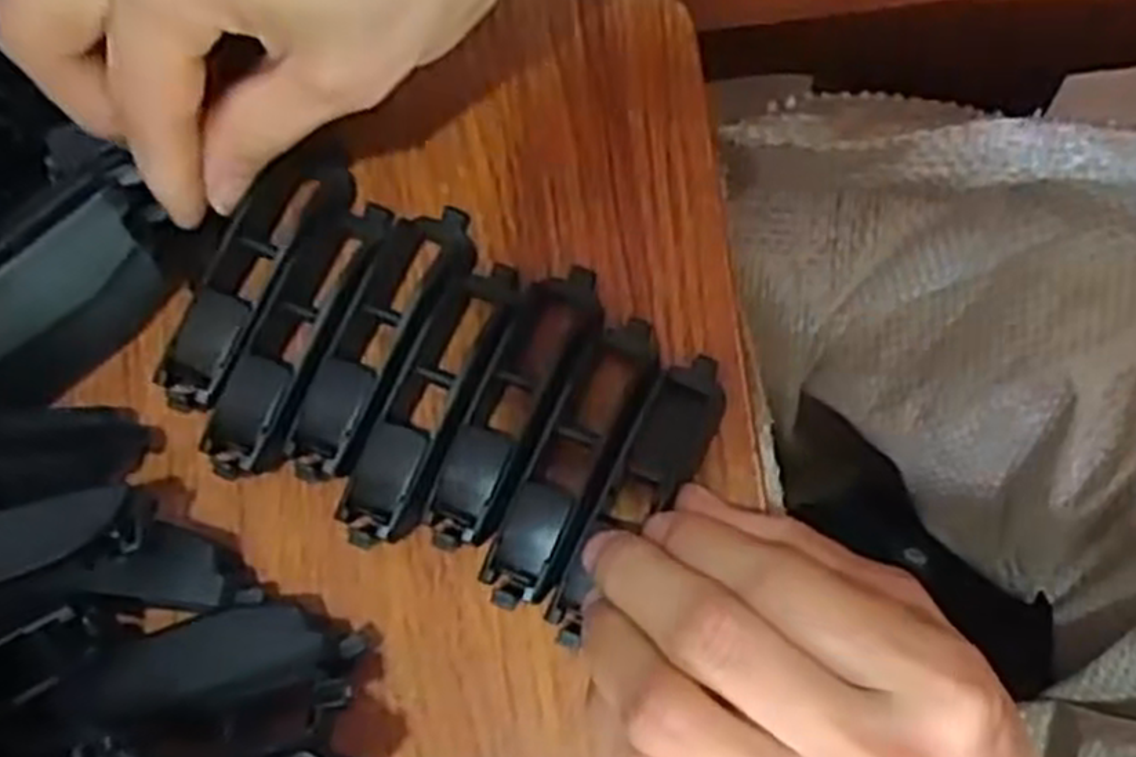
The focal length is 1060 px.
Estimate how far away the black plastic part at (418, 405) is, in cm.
26.0
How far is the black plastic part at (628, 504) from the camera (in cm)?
25.3
